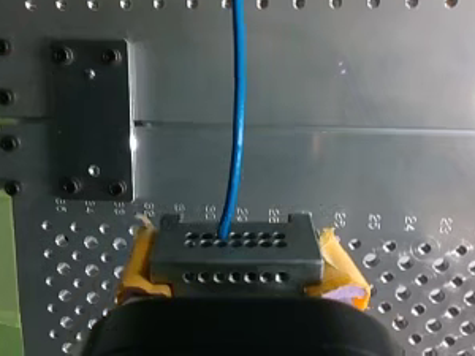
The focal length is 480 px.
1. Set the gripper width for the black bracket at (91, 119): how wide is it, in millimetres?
Approximately 53 millimetres.
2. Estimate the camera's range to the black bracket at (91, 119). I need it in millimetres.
Approximately 295 millimetres.
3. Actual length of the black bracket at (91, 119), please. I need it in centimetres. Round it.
Approximately 10 centimetres.
